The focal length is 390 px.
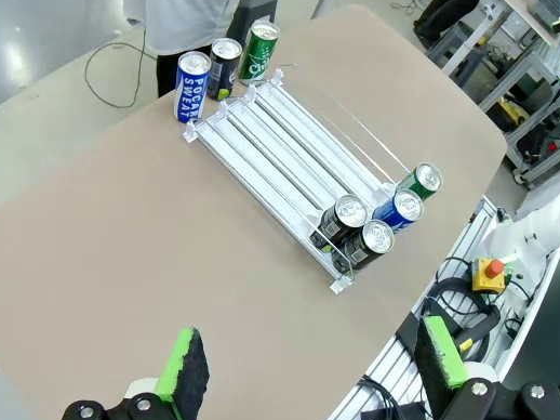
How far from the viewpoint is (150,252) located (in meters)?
0.571

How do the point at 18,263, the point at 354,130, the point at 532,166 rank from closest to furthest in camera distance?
the point at 18,263
the point at 354,130
the point at 532,166

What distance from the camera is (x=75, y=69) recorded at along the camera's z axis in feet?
5.514

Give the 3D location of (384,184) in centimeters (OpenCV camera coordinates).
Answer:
(20.0, -4.9, 73.2)

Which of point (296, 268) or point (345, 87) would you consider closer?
point (296, 268)

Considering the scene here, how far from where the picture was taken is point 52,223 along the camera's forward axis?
21.29 inches

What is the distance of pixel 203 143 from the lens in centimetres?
67.1

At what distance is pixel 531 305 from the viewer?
880 mm

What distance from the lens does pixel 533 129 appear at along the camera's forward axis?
217.6cm

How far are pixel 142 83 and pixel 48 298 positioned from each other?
1505mm

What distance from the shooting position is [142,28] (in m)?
1.915

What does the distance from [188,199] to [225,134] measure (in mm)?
142

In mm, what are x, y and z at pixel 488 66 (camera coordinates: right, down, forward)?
(1622, -1133, 2625)

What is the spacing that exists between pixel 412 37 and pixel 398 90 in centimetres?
199.6

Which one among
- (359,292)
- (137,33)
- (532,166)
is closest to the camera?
(359,292)

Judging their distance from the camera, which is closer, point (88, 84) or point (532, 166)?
point (88, 84)

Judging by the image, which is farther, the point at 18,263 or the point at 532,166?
the point at 532,166

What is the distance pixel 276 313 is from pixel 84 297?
29.1 centimetres

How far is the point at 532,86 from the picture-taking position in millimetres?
2204

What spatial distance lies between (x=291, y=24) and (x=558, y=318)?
82.83 inches

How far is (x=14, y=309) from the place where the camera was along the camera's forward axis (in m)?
0.473

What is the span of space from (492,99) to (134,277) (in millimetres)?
2255

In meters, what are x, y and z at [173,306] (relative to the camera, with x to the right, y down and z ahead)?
(-0.157, 0.141, 0.548)
